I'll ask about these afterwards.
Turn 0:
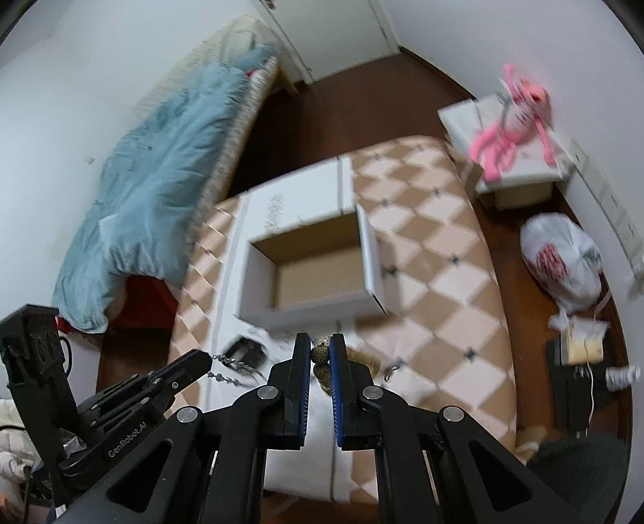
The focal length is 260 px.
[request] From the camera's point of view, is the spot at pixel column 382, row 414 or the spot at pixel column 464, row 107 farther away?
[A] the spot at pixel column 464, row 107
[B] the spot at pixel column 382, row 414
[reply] [A]
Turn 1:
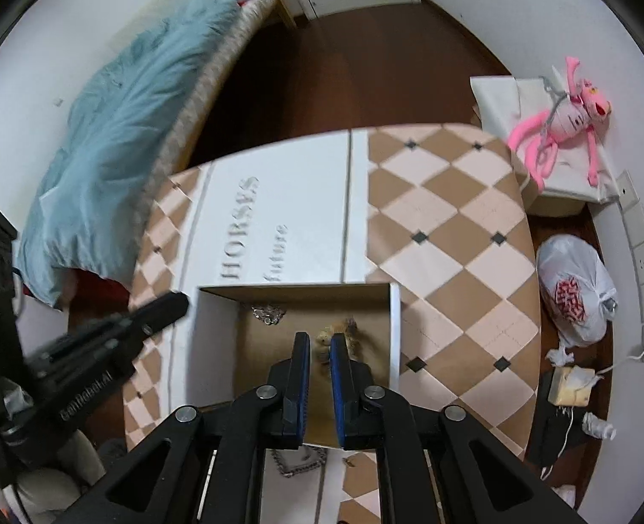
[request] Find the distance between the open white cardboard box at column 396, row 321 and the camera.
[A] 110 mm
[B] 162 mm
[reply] [B]
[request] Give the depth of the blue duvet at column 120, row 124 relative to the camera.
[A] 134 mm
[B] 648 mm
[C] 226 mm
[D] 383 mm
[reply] [D]
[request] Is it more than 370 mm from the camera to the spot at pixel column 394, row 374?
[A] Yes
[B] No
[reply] [B]
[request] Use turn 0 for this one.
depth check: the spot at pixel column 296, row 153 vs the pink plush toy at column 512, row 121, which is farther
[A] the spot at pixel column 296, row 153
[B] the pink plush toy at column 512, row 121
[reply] [A]
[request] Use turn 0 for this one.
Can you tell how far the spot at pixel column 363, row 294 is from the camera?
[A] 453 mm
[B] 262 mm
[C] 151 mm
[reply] [B]
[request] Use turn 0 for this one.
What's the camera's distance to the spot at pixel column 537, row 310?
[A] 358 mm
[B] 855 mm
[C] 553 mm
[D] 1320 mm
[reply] [C]
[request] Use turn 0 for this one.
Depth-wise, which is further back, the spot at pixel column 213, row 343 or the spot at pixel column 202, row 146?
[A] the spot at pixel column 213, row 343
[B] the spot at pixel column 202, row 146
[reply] [B]
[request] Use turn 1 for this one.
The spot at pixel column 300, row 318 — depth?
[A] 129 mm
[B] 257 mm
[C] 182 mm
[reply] [B]
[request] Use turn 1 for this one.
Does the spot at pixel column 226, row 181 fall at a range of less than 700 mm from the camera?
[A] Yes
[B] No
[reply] [A]
